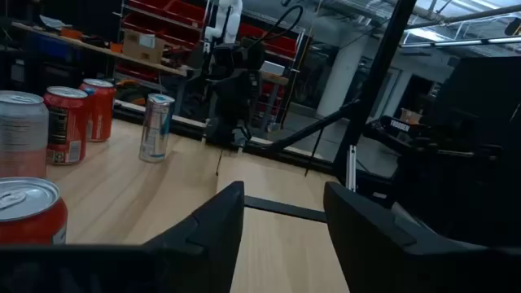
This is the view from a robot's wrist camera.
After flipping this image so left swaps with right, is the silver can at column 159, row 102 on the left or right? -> Right
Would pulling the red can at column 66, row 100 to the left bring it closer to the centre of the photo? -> No
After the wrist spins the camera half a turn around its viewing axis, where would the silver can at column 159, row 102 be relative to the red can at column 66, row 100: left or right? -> Left
